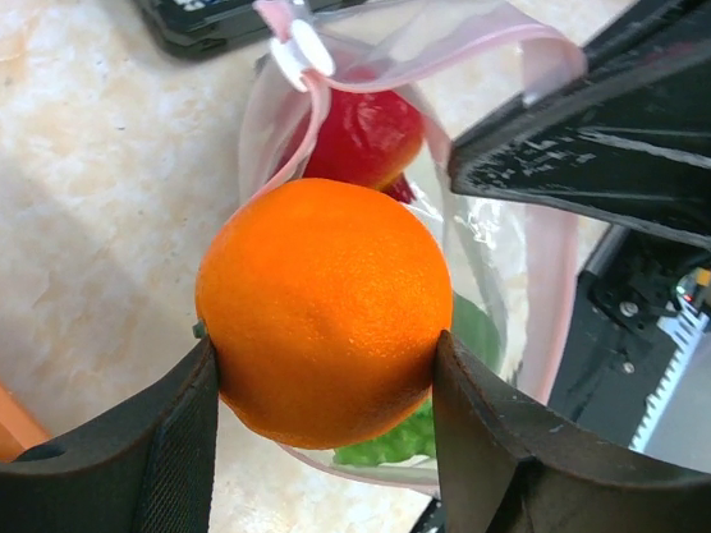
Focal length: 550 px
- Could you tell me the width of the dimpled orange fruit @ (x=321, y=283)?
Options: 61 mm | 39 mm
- 61 mm
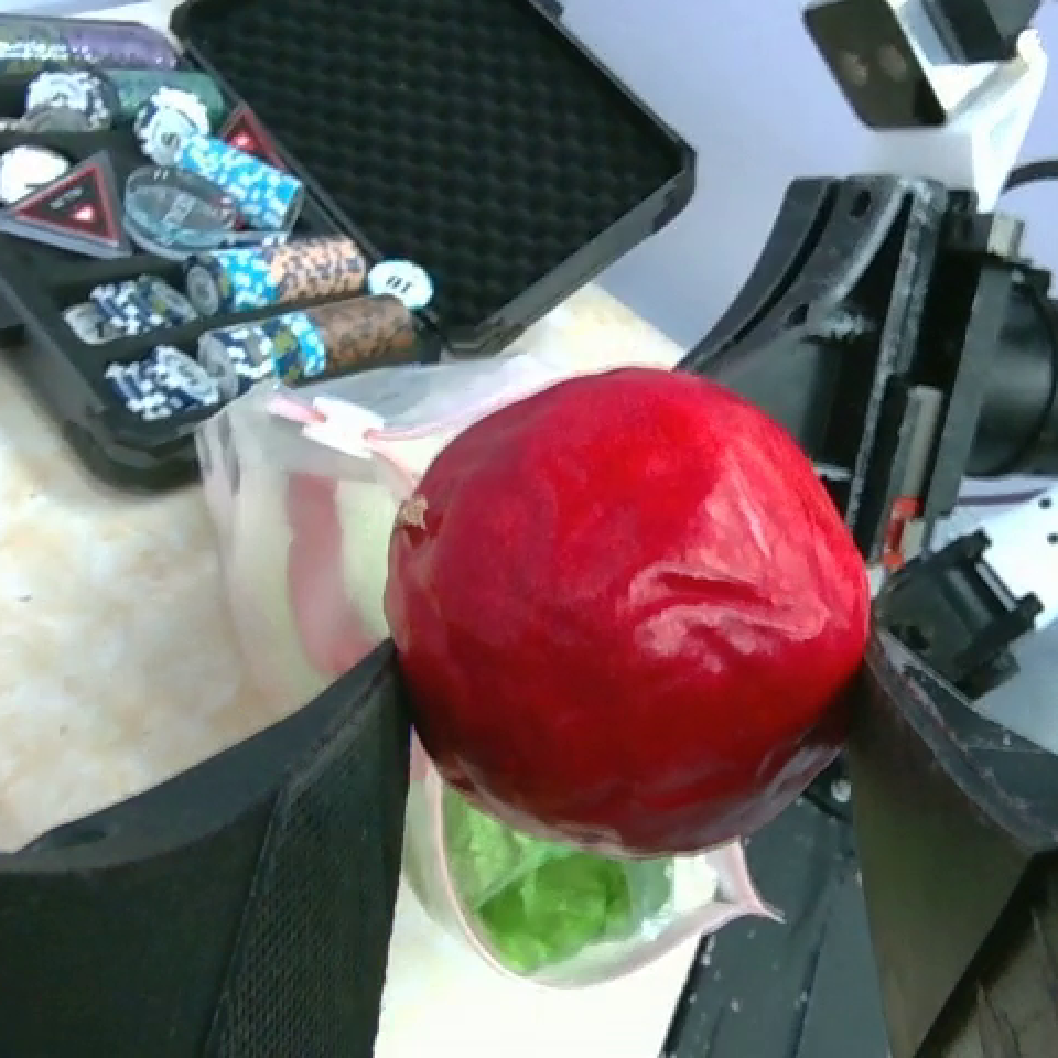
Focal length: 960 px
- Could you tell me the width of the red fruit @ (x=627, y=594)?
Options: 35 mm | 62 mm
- 62 mm
